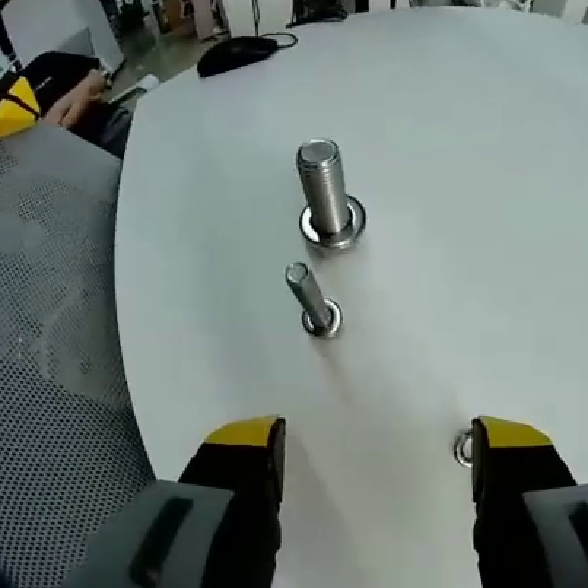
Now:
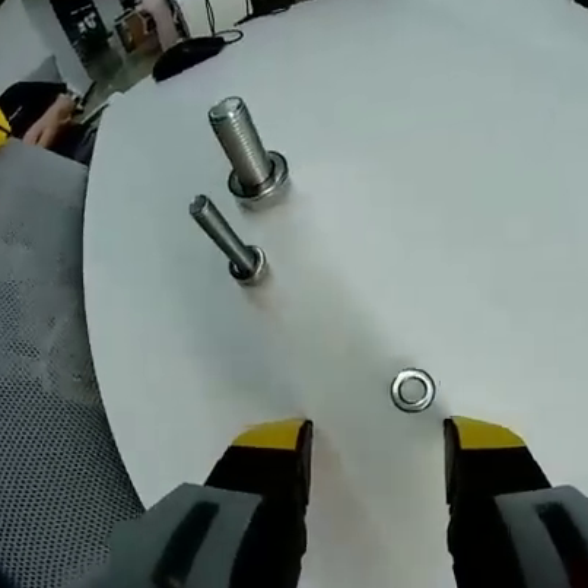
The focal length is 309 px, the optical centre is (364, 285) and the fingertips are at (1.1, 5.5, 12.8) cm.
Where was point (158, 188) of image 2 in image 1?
[199, 192]
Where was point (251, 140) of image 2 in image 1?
[337, 190]
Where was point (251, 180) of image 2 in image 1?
[327, 228]
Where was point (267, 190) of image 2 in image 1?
[344, 242]
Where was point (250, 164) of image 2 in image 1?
[331, 214]
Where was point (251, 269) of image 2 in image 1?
[326, 326]
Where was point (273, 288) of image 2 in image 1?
[344, 344]
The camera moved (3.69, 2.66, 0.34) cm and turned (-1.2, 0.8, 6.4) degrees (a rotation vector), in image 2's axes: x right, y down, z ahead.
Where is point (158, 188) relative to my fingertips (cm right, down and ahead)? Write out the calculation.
In image 1: (199, 192)
Lens distortion: too large to triangulate
Estimated depth ≈ 19.6 cm
Right of the camera ≈ -16.3 cm
Down from the camera ≈ -7.6 cm
Offset = (right, down, depth) - fingertips = (-16.3, -7.6, 19.6) - (1.1, 5.5, 12.8) = (-17.4, -13.1, 6.8) cm
Is that point where the fingertips would close? no
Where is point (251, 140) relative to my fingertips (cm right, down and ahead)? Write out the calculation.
In image 1: (337, 190)
Lens distortion: too large to triangulate
Estimated depth ≈ 13.5 cm
Right of the camera ≈ -5.6 cm
Down from the camera ≈ -7.2 cm
Offset = (right, down, depth) - fingertips = (-5.6, -7.2, 13.5) - (1.1, 5.5, 12.8) = (-6.7, -12.7, 0.7) cm
Is that point where the fingertips would close? no
